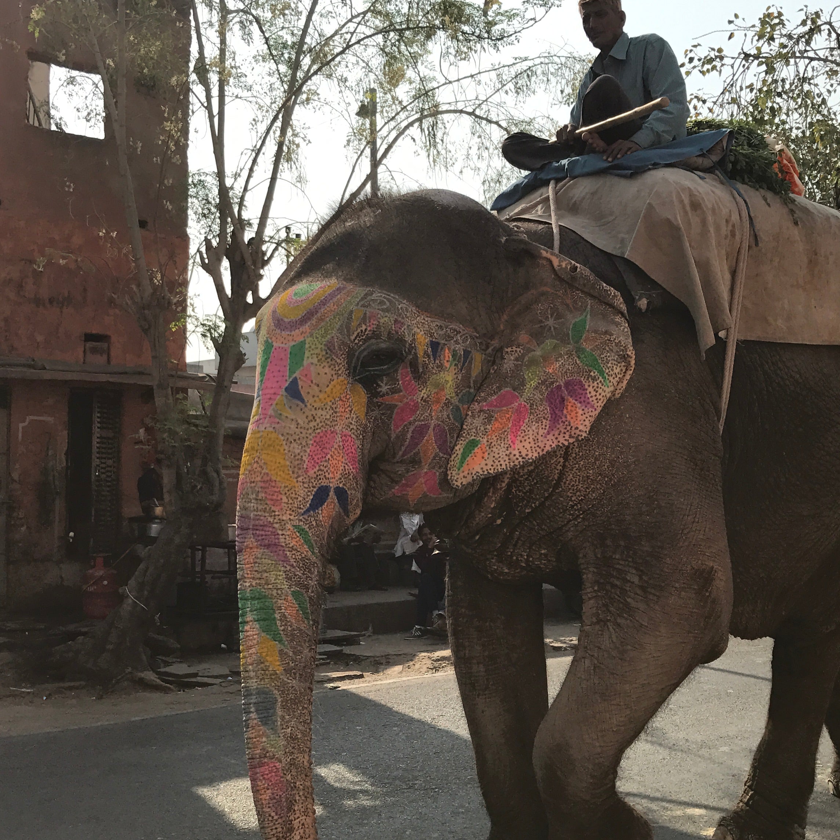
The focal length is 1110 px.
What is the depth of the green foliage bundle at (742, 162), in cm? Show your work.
Opposite edges: (709, 118), (784, 196)
Actual span ≈ 37.5 cm
Span in the image = sqrt((784 - 709)^2 + (196 - 118)^2) = 108 px
Distance = focal length * actual span / span in the image = 1110 * 37.5 / 108 = 385.4 cm
